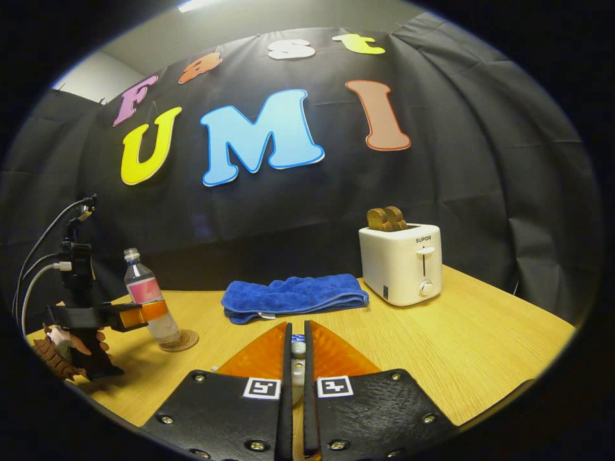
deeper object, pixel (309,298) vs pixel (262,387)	pixel (309,298)
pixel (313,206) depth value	576 mm
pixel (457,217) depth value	547 mm
